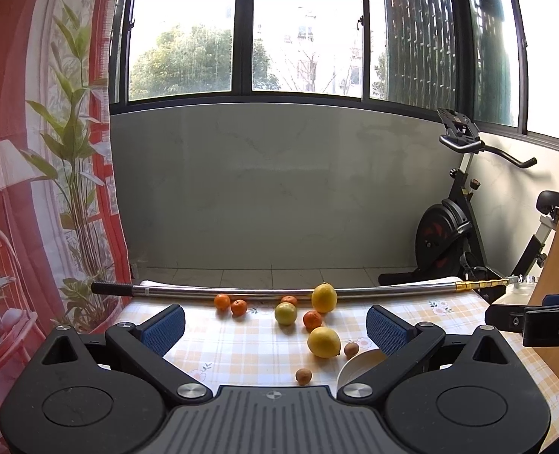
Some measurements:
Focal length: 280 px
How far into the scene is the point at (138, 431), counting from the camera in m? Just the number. 0.040
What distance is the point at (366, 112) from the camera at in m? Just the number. 1.434
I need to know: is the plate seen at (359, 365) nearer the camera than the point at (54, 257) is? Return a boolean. True
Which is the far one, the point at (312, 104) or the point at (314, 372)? point at (312, 104)
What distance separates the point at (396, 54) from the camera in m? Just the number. 1.481
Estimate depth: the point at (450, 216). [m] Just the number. 1.266
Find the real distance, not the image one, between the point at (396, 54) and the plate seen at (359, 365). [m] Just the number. 1.839
